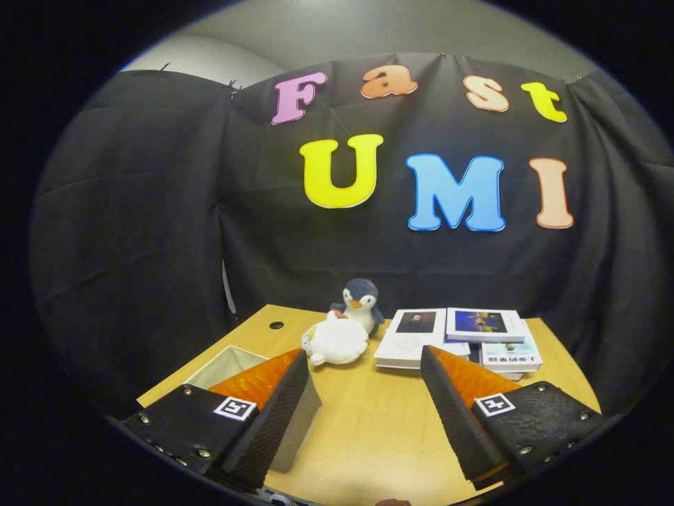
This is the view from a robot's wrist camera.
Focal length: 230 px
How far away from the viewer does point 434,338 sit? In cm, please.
50.4
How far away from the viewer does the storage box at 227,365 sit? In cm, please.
41.5
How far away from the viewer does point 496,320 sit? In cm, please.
51.5
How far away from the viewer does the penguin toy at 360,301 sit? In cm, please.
63.4
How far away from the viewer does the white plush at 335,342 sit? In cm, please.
54.5
